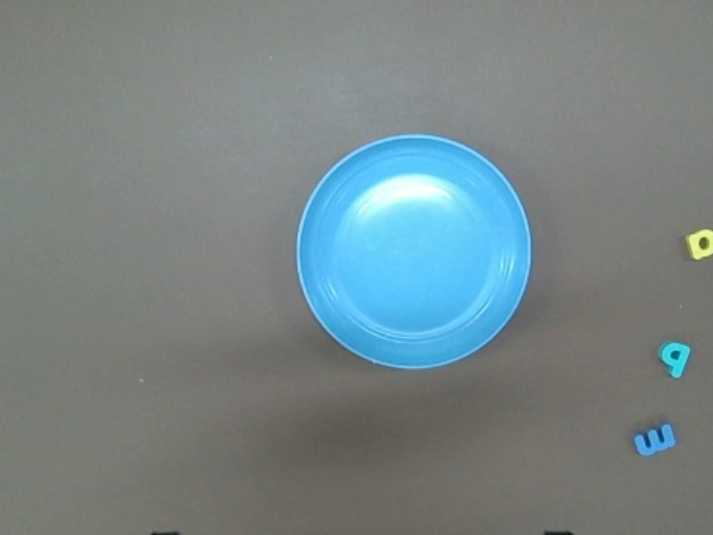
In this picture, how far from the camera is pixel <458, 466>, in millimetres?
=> 556 mm.
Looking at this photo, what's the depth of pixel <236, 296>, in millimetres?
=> 546 mm.
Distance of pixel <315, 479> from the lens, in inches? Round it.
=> 22 in.
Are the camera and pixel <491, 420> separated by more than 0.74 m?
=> No.
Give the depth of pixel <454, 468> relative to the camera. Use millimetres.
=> 556 mm.
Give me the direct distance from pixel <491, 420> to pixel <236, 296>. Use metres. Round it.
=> 0.26 m.
